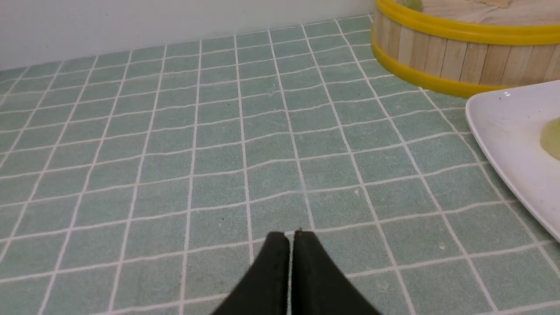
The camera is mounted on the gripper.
Question: How much distance separates the camera from the point at [318, 99]?
1: 413 millimeters 2: 1083 millimeters 3: 668 millimeters 4: 1754 millimeters
Answer: 1: 413 millimeters

Question: How far is the point at [408, 22] from the point at [364, 264]?
1: 151 millimeters 2: 249 millimeters 3: 92 millimeters
Answer: 2: 249 millimeters

Question: Which has more distance from the camera: the point at [364, 264] or the point at [408, 22]?
1: the point at [408, 22] 2: the point at [364, 264]
Answer: 1: the point at [408, 22]

